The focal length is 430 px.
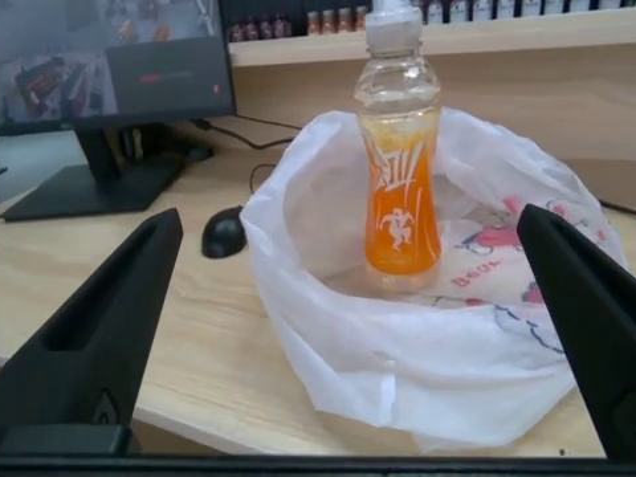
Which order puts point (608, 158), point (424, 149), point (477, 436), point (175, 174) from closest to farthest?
point (477, 436)
point (424, 149)
point (608, 158)
point (175, 174)

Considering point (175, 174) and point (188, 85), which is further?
point (175, 174)

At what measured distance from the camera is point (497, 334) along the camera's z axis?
290 mm

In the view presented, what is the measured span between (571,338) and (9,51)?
0.723 meters

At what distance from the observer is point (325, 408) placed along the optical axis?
26.5 centimetres

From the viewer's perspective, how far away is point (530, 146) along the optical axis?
420 millimetres

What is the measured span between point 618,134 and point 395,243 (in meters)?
0.383

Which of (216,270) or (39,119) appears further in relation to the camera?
(39,119)

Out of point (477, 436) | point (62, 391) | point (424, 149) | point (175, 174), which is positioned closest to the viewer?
point (62, 391)

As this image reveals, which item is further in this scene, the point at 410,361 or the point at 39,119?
the point at 39,119

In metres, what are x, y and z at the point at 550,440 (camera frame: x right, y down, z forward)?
(0.137, 0.119, 0.255)

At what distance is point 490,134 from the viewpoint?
0.422m

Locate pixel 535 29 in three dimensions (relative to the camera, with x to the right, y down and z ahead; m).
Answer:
(0.224, -0.215, 0.444)

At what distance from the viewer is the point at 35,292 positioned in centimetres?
46.8

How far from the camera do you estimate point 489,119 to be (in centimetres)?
58.9

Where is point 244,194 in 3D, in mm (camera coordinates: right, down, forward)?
(-101, -61, 604)

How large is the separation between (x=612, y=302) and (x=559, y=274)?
0.76 inches

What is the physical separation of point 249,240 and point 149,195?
382mm

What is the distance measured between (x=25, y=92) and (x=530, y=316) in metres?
0.669

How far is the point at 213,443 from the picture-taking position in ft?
0.966

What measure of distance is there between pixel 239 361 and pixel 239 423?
2.25 inches

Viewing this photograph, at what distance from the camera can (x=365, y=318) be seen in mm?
282

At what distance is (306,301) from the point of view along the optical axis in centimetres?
27.5
